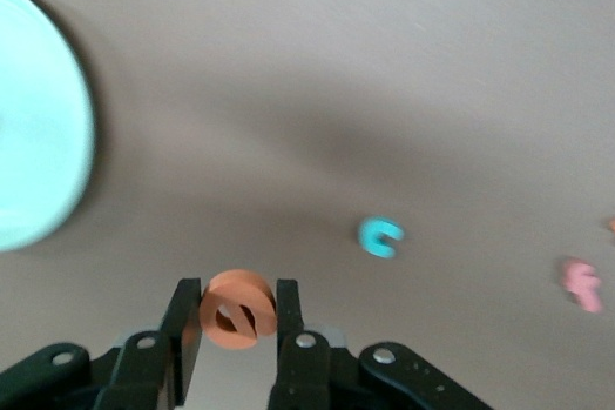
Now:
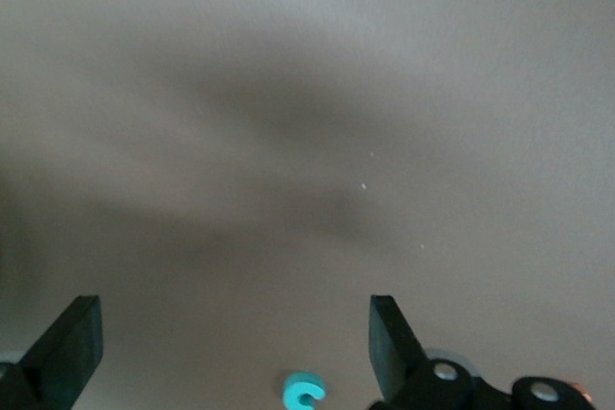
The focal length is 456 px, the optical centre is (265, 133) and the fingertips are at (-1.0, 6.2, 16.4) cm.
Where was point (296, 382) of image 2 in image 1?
[372, 221]
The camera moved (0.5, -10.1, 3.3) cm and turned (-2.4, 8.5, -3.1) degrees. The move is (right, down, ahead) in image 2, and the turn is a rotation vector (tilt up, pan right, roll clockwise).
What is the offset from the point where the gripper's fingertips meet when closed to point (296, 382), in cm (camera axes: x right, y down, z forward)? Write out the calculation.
Match in image 1: (372, 221)
Lens distortion: small
With the camera's turn undone = (372, 221) rotated by (2.4, -8.5, 3.1) degrees = (298, 203)
Parallax in y = 203 - 382 = -179 px
Pixels from centre = 203 - 133 = 70 px
Depth = (focal length × move down - pixels from centre × move ahead) / parallax = (456 × (-10.1) - 70 × 3.3) / (-179) = (-4605.6 - 231) / (-179) = -4836.6 / (-179) = 27.0 cm
Right of the camera ≈ 1.8 cm
Down from the camera ≈ 14.9 cm
Offset = (right, down, depth) - fingertips = (1.8, 14.9, 27.0) - (-1.0, 6.2, 16.4) = (2.8, 8.7, 10.6) cm
Between the fingers? no
